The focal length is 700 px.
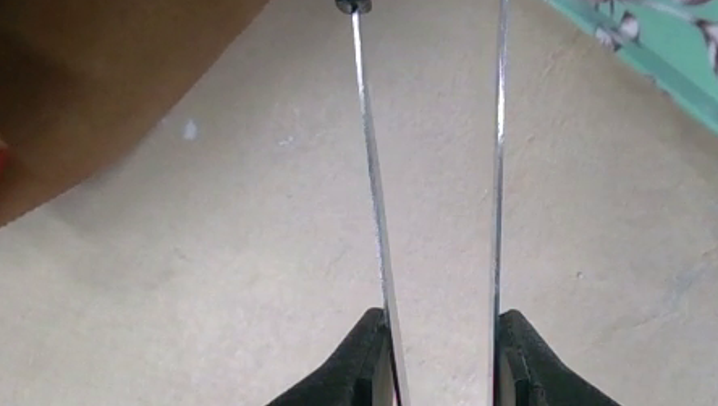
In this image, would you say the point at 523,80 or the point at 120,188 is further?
the point at 120,188

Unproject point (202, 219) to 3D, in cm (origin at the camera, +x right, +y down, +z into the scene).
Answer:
(-5.7, 0.7, 27.2)

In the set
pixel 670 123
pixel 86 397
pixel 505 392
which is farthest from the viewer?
pixel 86 397

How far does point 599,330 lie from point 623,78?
0.291ft

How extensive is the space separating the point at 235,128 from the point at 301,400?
184 mm

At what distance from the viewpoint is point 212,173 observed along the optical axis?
27.0 centimetres

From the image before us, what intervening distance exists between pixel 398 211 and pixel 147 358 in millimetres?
116

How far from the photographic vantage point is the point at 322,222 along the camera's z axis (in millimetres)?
261

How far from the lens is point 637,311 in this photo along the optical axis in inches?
9.27

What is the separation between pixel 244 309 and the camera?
27.1 centimetres

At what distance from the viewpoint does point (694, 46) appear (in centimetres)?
22.2

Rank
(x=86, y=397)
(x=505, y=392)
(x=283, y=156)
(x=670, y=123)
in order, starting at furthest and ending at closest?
(x=86, y=397)
(x=283, y=156)
(x=670, y=123)
(x=505, y=392)

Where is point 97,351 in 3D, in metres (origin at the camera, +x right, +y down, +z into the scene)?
(-0.102, 0.059, 0.287)

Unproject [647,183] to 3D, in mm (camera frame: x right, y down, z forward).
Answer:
(100, -7, 232)

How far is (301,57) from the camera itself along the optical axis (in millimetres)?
259

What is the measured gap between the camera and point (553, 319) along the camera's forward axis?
24.3cm

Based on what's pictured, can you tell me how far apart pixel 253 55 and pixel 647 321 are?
6.72 inches

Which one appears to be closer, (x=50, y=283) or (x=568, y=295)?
(x=568, y=295)

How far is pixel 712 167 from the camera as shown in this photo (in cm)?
22.7

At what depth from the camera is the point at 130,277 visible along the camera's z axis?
281mm

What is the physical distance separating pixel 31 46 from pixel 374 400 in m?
0.24

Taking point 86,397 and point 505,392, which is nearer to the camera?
point 505,392

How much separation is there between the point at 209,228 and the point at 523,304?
12.0cm
